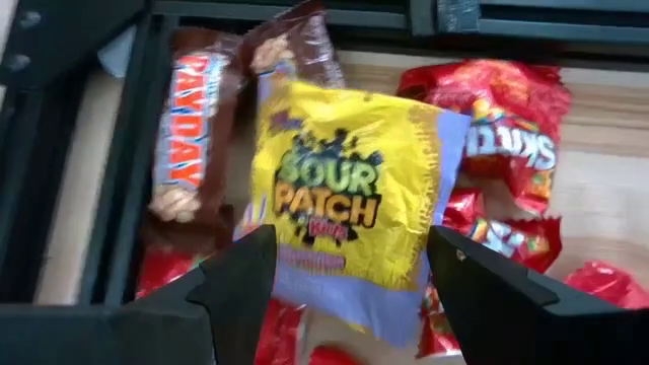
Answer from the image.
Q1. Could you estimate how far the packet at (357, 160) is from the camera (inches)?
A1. approx. 4.2 in

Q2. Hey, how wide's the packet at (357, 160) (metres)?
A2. approx. 0.063 m

